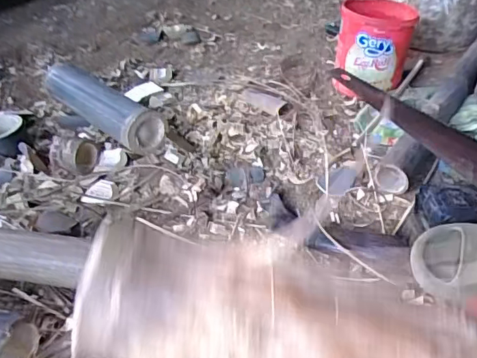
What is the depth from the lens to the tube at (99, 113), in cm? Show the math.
Edges: (45, 75), (164, 142)
Physical size parallel to the image plane ≈ 23.2 cm
Size in the image = √((164 − 45)² + (142 − 75)²) = 137 px
Focal length ≈ 510 px
Depth = focal length × physical size ÷ size in the image = 510 × 23.2 ÷ 137 = 86.4 cm
